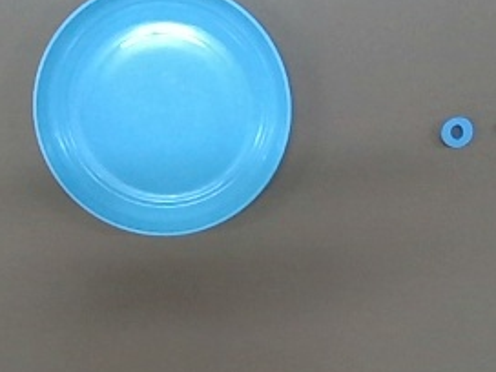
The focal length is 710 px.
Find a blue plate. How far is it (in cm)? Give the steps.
Pixel: (163, 90)
Edges: (71, 15), (253, 197)
Size in pixels = sqrt((253 - 71)**2 + (197 - 15)**2) = 257 px
True size ~ 19.6 cm
Depth = focal length * true size / size in pixels = 710 * 19.6 / 257 = 54.1 cm
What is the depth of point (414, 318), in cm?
59.7
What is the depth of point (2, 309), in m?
0.598
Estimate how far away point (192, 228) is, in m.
0.561
